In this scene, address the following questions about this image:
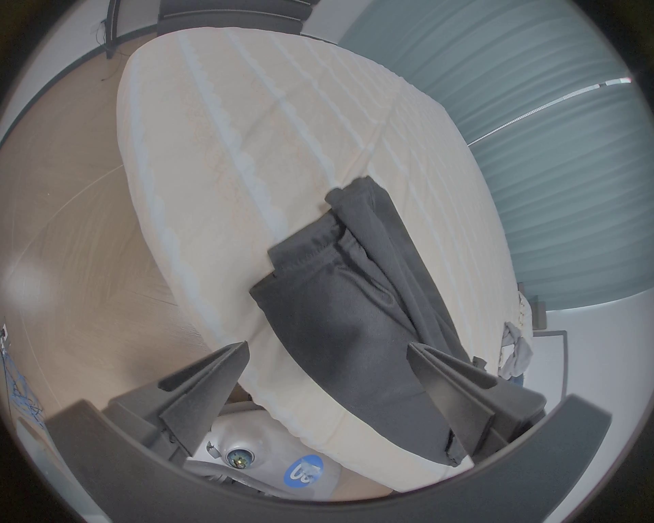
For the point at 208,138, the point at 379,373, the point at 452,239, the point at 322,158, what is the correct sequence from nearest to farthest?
the point at 208,138
the point at 379,373
the point at 322,158
the point at 452,239

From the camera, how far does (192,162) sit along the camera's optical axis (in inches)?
4.12

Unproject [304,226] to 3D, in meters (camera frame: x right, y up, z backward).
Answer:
(-0.017, 0.029, -0.142)

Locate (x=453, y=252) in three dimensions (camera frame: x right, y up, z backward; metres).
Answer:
(0.240, 0.018, -0.287)

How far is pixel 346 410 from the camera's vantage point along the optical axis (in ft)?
0.43

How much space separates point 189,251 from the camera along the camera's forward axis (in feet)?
0.33

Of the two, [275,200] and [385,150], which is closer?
[275,200]

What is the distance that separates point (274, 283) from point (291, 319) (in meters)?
0.03

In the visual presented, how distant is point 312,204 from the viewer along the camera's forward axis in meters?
0.15

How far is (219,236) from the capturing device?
110 millimetres

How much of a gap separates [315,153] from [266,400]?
22.4 cm

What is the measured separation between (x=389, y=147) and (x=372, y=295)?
0.783 ft

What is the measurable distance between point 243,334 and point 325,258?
83 mm

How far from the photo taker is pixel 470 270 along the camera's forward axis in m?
0.32

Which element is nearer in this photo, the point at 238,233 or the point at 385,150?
the point at 238,233

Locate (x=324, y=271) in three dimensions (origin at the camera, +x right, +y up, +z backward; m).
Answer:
(-0.001, -0.008, -0.136)

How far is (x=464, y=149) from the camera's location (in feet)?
2.16

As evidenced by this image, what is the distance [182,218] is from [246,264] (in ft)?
0.19

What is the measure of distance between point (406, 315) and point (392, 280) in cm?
4.2

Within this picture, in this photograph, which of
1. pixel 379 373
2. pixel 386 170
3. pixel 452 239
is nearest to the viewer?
pixel 379 373

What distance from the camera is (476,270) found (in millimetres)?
344

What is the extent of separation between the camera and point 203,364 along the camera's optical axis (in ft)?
0.19

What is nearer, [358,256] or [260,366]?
[260,366]
